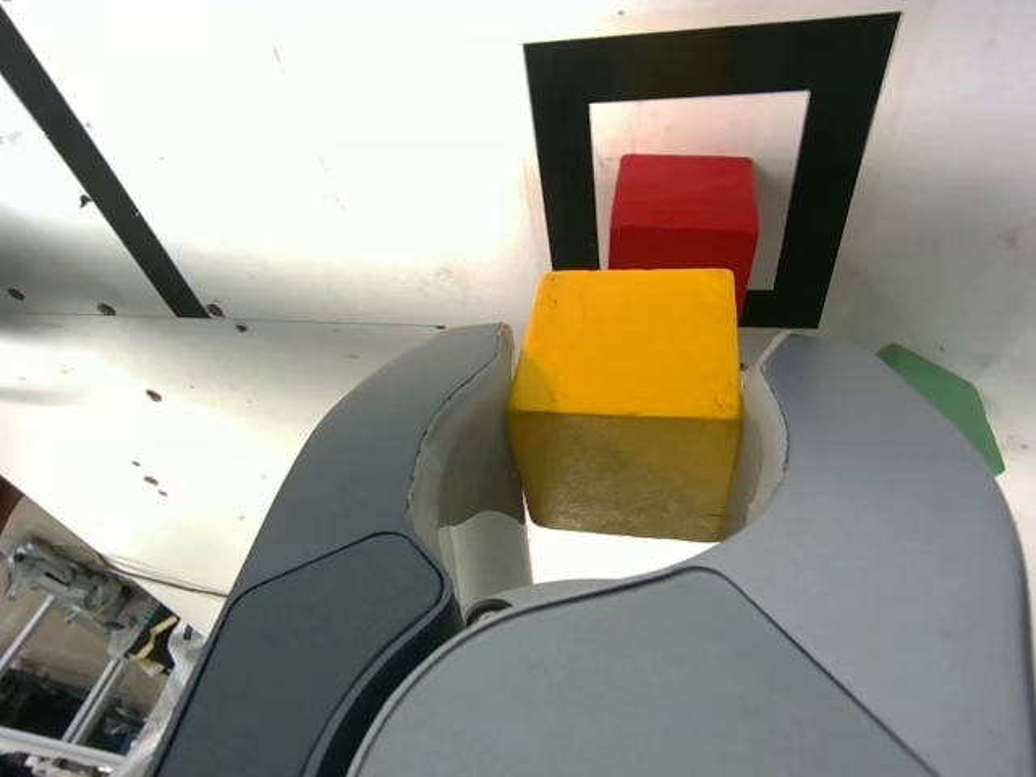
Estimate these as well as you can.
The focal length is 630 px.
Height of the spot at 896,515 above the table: 14.9 centimeters
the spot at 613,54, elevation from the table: 0.0 centimeters
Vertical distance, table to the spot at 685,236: 3.9 centimeters
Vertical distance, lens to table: 19.0 centimeters
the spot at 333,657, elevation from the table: 17.2 centimeters
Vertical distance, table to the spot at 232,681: 17.6 centimeters
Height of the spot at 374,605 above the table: 16.6 centimeters
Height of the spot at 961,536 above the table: 15.1 centimeters
